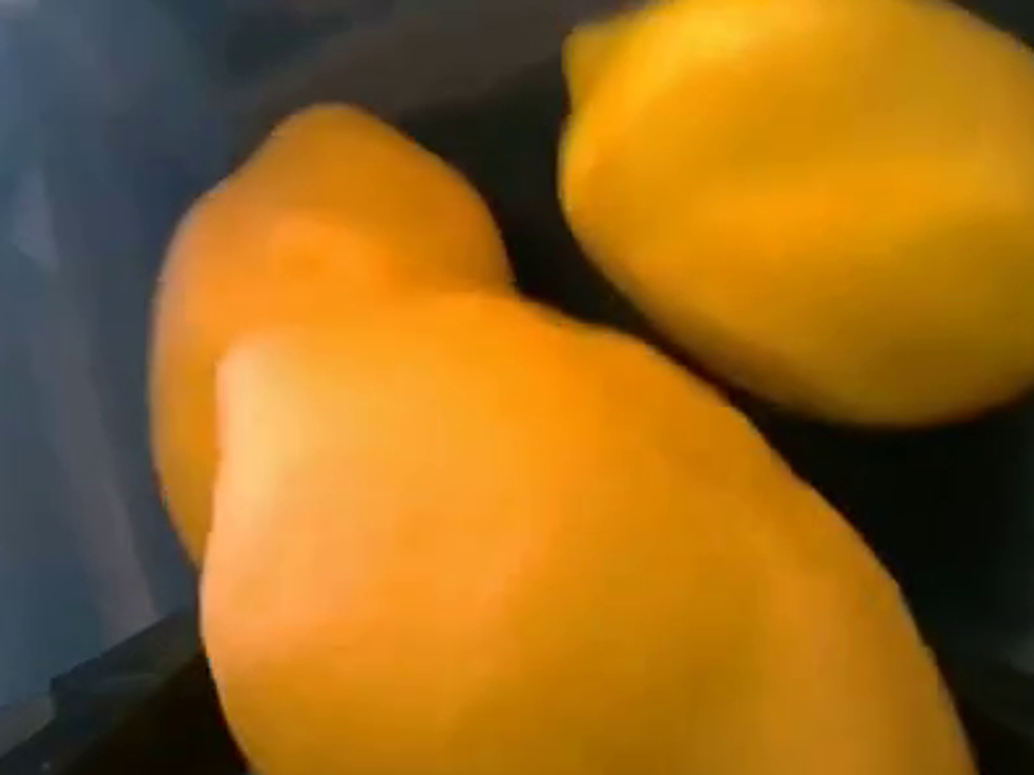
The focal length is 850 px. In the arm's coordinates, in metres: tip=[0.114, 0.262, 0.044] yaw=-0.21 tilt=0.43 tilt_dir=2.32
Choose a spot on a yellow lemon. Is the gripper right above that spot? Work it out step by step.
Yellow lemon: at (594, 640)
Spot straight below the gripper: (521, 615)
Gap right in the image ≈ 0.016 m
Gap up in the image ≈ 0.011 m, after correcting for the viewing angle (in raw pixels, the point is below the landing spot)
Image right, in the arm's axes = (cos(yaw), sin(yaw)) = (cos(-0.21), sin(-0.21)) = (0.978, -0.208)
Image up, in the arm's axes = (-sin(yaw), cos(yaw)) = (0.208, 0.978)
Move = gap right × image right + gap up × image up = 0.016 × (0.978, -0.208) + 0.011 × (0.208, 0.978) = (0.018, 0.007) m
Goal = tip + move = (0.114, 0.262) + (0.018, 0.007) = (0.132, 0.269) m
Distance to move = √(0.018² + 0.007²) = 0.019 m
Lined up (within 0.02 m)? 0.019 < 0.02, so yes
